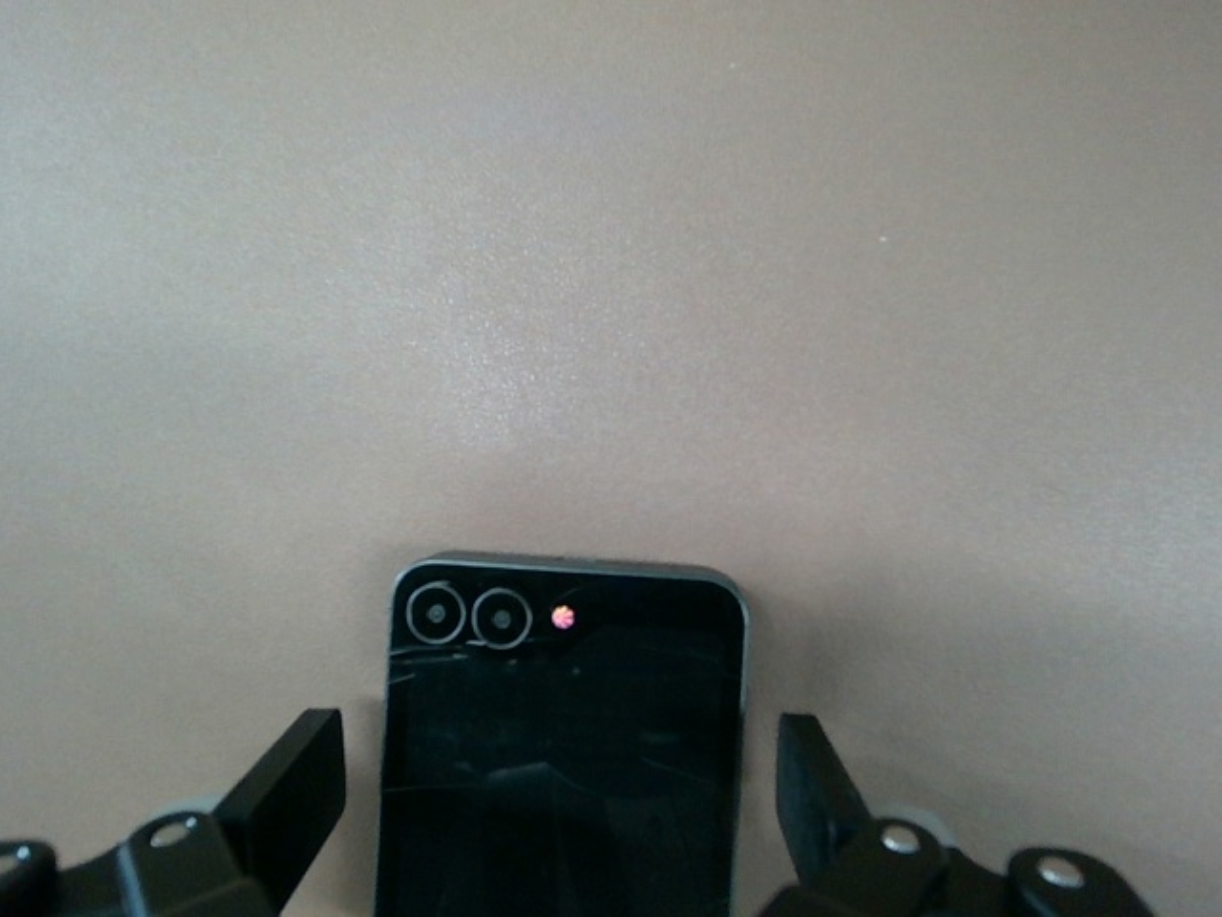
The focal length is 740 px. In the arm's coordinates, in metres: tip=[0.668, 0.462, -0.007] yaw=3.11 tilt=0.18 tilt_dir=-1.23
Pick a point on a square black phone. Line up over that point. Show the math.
Square black phone: pixel (562, 746)
Where the gripper would land: (566, 730)
Offset right in the picture: about 0.000 m
Offset up in the picture: about 0.001 m
Picture right, in the arm's axes = (cos(yaw), sin(yaw)) = (cos(3.11), sin(3.11)) = (-1.000, 0.032)
Picture up, in the arm's axes = (-sin(yaw), cos(yaw)) = (-0.032, -1.000)
Move = offset right * picture right + offset up * picture up = 0.000 * (-1.000, 0.032) + 0.001 * (-0.032, -1.000) = (0.000, -0.001) m
New position = tip + move = (0.668, 0.462) + (0.000, -0.001) = (0.668, 0.461) m
Distance to move = sqrt(0.000^2 + (-0.001)^2) = 0.001 m
Lined up to begin with (within 0.02 m)? 0.001 < 0.02, so yes
